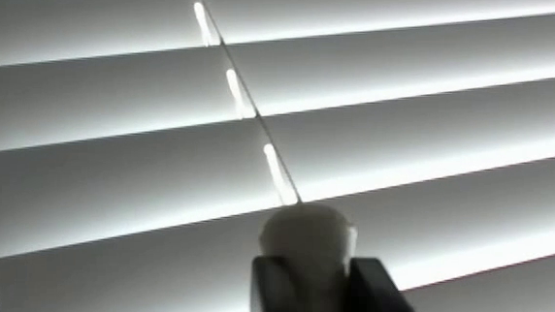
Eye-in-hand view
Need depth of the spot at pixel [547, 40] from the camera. Roughly 38.9cm
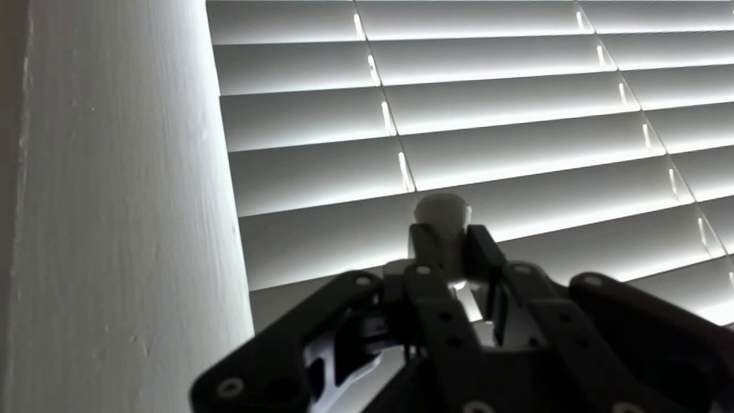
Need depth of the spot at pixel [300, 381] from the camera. Roughly 8.5cm
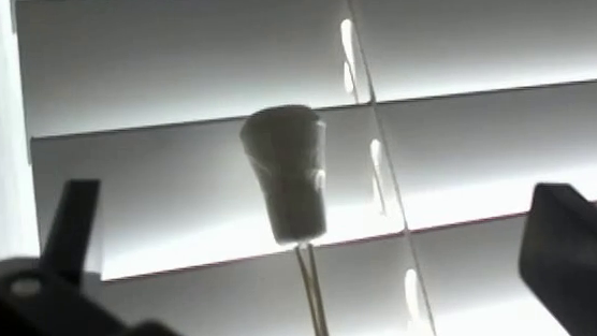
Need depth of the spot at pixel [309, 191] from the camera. Roughly 22.5cm
